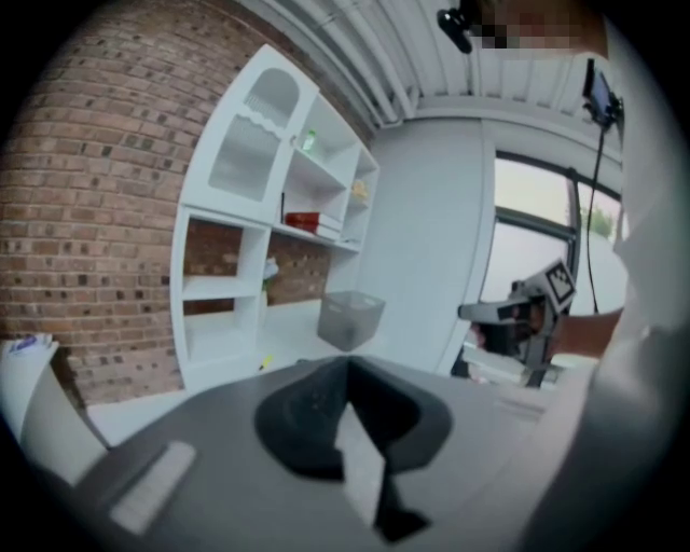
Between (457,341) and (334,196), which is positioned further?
(457,341)

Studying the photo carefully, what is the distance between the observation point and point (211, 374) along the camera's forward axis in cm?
39.2

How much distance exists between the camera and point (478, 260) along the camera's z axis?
0.968 m

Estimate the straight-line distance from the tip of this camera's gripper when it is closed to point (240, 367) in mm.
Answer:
590

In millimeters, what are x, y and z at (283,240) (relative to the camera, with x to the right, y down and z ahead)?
(-379, -229, 927)

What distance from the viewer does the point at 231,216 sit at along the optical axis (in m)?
0.412

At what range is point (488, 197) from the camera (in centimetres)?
89.7

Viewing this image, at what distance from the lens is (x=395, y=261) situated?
1.307 metres

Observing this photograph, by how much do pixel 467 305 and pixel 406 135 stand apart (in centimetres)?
180.3

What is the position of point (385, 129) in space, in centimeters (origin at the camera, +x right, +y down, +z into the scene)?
(41.4, -157.4, 132.9)

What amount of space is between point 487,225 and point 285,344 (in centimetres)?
148.8

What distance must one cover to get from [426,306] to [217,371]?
1300 mm

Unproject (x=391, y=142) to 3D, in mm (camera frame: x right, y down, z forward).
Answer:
(453, -1349, 1297)

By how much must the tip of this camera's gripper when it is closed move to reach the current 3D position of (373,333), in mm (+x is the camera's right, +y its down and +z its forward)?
(159, 280, 839)

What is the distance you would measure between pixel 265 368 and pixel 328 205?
0.865 metres

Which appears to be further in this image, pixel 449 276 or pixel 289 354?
pixel 449 276

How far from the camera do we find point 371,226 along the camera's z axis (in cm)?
142.0

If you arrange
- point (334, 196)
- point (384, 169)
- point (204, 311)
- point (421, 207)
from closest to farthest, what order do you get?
point (204, 311) → point (334, 196) → point (421, 207) → point (384, 169)

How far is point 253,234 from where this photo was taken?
584mm

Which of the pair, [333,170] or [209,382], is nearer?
[209,382]

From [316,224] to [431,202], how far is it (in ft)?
3.284

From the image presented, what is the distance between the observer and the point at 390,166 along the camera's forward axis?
1307 millimetres

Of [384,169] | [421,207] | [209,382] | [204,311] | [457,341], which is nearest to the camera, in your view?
[209,382]

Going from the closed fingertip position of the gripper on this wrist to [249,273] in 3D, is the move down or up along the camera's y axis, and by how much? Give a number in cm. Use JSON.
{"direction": "up", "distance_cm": 7.6}

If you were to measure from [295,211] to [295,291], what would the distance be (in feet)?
1.779

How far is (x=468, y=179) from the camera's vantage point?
98.0 cm

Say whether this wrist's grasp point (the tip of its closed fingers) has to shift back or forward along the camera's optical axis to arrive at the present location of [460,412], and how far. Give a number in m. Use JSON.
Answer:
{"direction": "back", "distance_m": 0.072}
